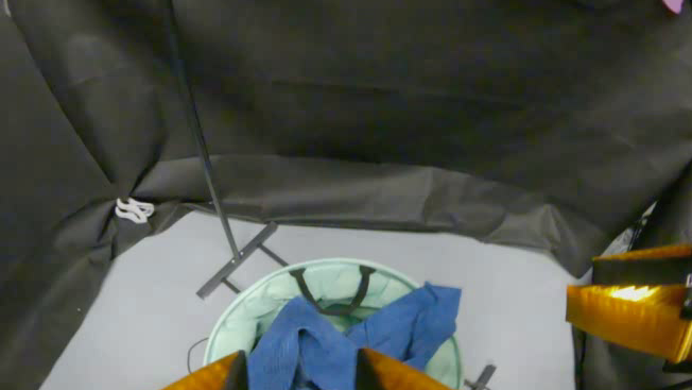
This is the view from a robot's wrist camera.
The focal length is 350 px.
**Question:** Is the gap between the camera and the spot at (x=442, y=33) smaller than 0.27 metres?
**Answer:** no

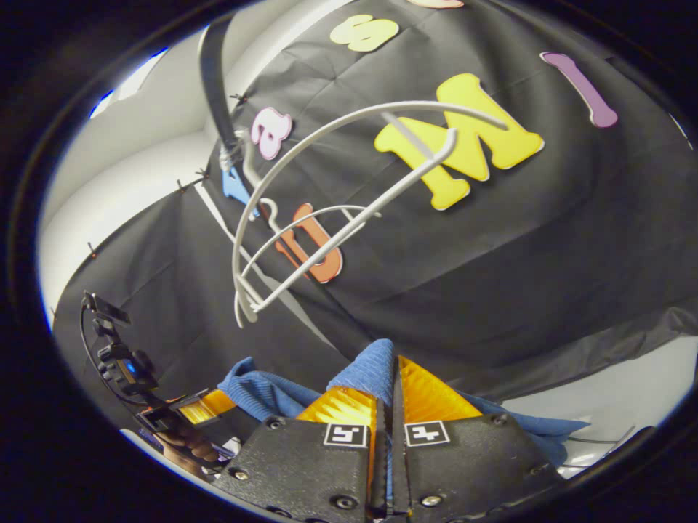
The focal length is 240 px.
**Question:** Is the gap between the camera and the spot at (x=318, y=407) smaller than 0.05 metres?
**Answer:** no

